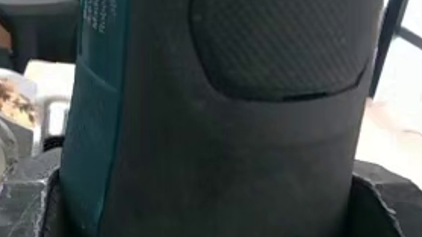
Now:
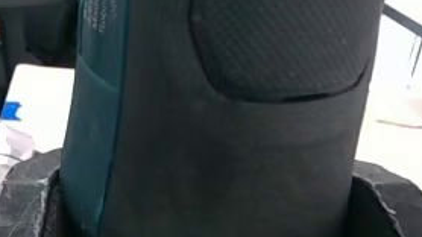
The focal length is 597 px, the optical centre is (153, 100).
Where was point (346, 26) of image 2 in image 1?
on the gripper
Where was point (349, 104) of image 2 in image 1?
on the gripper
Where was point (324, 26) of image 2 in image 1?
on the gripper
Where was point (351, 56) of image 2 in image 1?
on the gripper
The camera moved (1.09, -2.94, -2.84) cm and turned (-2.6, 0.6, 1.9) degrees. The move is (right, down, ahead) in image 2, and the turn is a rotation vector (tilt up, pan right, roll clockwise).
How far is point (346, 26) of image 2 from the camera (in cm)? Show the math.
In image 1: it moves with the camera, so can't triangulate
Depth by eye ~ 6.3 cm
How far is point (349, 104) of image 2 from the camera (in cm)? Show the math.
In image 1: it moves with the camera, so can't triangulate
Depth by eye ~ 6.8 cm
